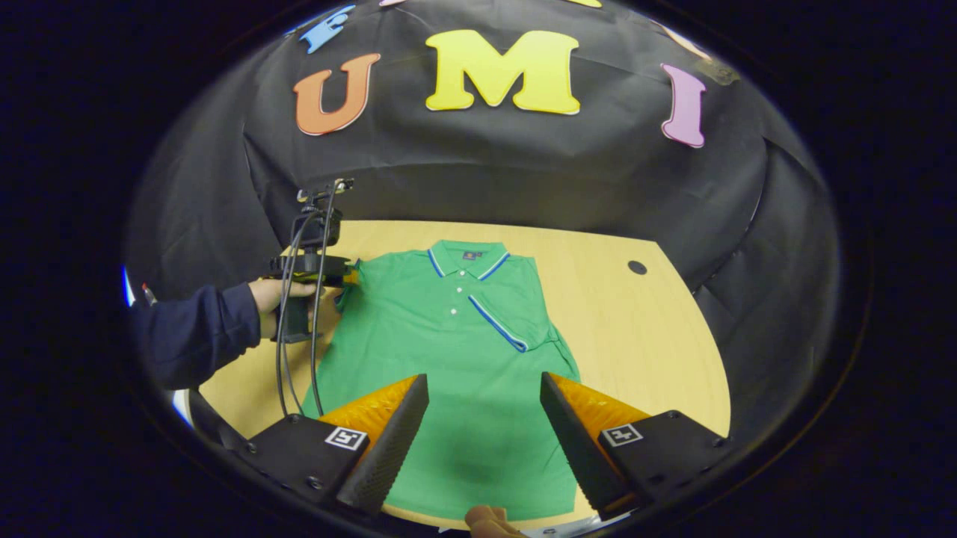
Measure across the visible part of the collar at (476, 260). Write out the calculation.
True size ≈ 15.9 cm
Edge pixels: (429, 258), (503, 262)
Size in the image = √((503 − 429)² + (262 − 258)²) = 74 px
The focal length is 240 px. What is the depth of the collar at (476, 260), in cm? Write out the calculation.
Depth = focal length × true size / size in the image = 240 × 15.9 / 74 = 51.6 cm
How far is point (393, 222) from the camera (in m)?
0.655
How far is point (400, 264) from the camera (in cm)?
49.8
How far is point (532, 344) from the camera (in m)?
0.340
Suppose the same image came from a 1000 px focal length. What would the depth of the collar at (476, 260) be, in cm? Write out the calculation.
Depth = focal length × true size / size in the image = 1000 × 15.9 / 74 = 214.9 cm
